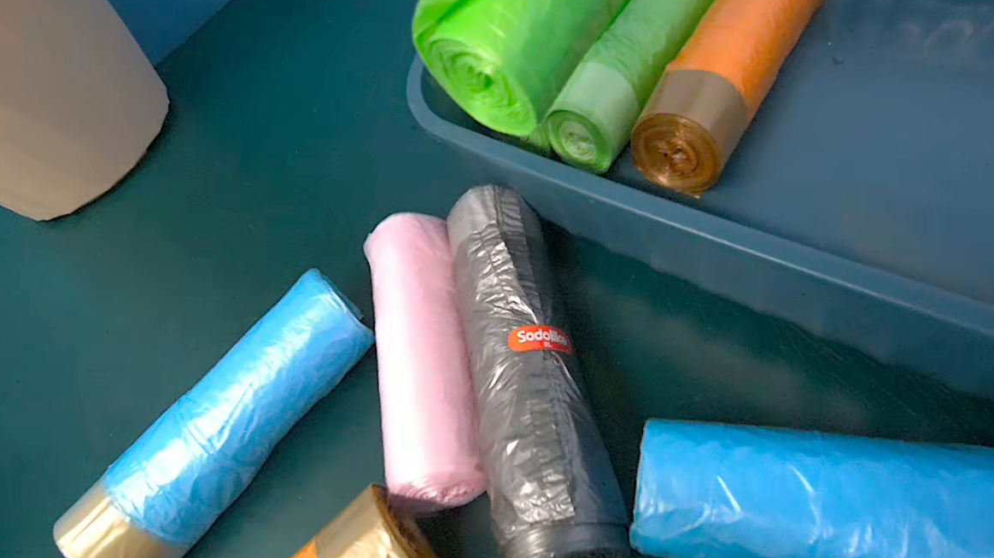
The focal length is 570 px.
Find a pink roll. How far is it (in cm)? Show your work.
Pixel: (426, 388)
Opposite edges: (399, 214), (439, 509)
Size in the image = sqrt((439 - 399)^2 + (509 - 214)^2) = 298 px
True size: about 13.3 cm
Distance from the camera = focal length * true size / size in the image = 570 * 13.3 / 298 = 25.4 cm
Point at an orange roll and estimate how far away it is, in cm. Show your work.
Pixel: (716, 83)
Opposite edges: (699, 25), (778, 71)
Size in the image = sqrt((778 - 699)^2 + (71 - 25)^2) = 91 px
True size: about 4.1 cm
Distance from the camera = focal length * true size / size in the image = 570 * 4.1 / 91 = 25.7 cm
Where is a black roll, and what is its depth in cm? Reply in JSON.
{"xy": [551, 480], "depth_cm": 19.1}
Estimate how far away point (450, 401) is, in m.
0.234
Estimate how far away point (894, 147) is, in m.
0.259
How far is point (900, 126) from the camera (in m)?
0.263
